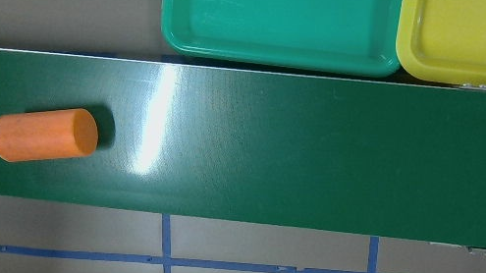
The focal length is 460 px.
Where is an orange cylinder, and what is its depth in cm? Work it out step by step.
Pixel: (56, 134)
Endpoints: (42, 112), (46, 158)
Size in the image = sqrt((46 - 42)**2 + (158 - 112)**2) = 46 px
Physical size ~ 4.3 cm
Distance = focal length * physical size / size in the image = 460 * 4.3 / 46 = 43.0 cm
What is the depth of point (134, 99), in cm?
44.1
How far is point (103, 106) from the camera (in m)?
0.445
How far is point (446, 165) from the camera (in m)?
0.430
